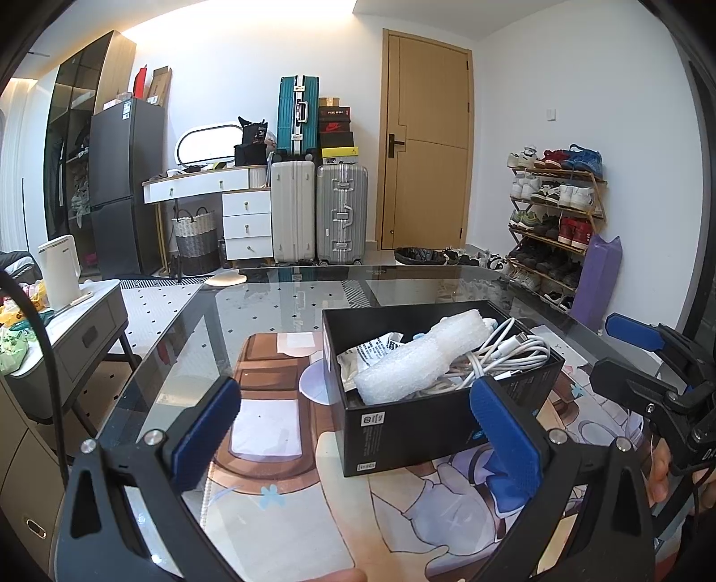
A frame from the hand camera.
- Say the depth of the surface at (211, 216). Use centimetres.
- 177.4 centimetres
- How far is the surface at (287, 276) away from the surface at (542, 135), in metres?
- 2.033 metres
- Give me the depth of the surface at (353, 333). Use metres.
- 0.249 metres
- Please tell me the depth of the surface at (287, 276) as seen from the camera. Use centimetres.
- 55.6 centimetres
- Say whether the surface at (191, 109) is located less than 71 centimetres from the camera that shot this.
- Nope
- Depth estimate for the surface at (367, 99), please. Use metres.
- 1.899 metres
